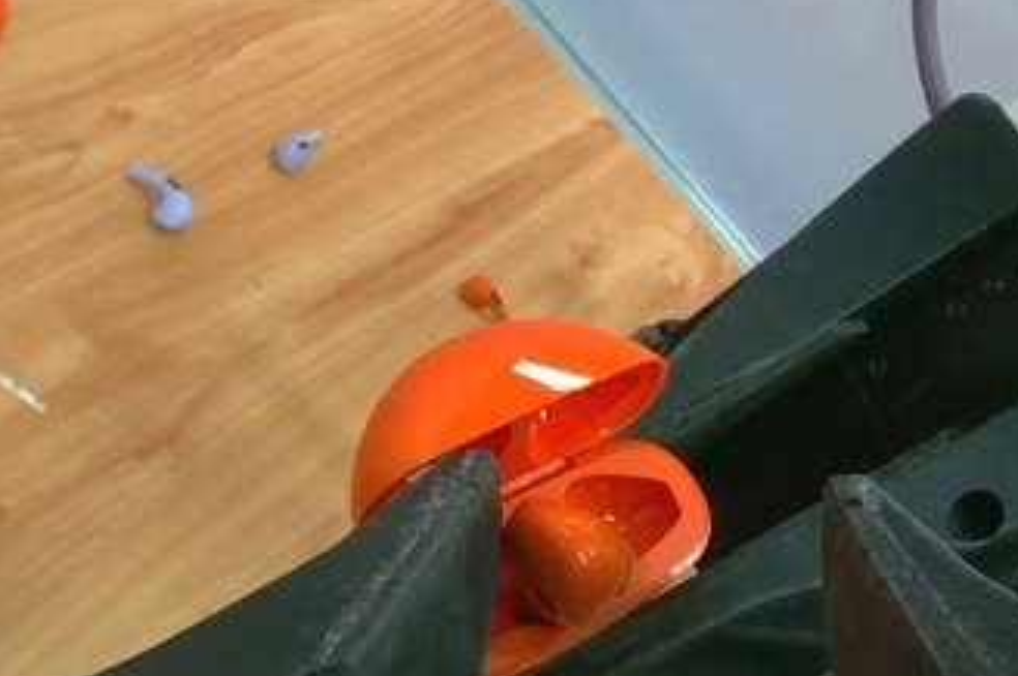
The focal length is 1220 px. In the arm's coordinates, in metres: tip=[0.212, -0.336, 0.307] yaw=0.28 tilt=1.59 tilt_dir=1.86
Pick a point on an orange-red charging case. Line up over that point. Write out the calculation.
Orange-red charging case: pixel (538, 392)
Where the gripper would land: (602, 528)
Gap right in the image ≈ -0.016 m
Gap up in the image ≈ 0.009 m
Image right, in the arm's axes = (cos(yaw), sin(yaw)) = (cos(0.28), sin(0.28)) = (0.961, 0.276)
Image up, in the arm's axes = (-sin(yaw), cos(yaw)) = (-0.276, 0.961)
Move = gap right * image right + gap up * image up = -0.016 * (0.961, 0.276) + 0.009 * (-0.276, 0.961) = (-0.018, 0.004) m
New position = tip + move = (0.212, -0.336) + (-0.018, 0.004) = (0.194, -0.332) m
Distance to move = sqrt((-0.018)^2 + 0.004^2) = 0.018 m
Already lined up (within 0.02 m)? 0.018 < 0.02, so yes
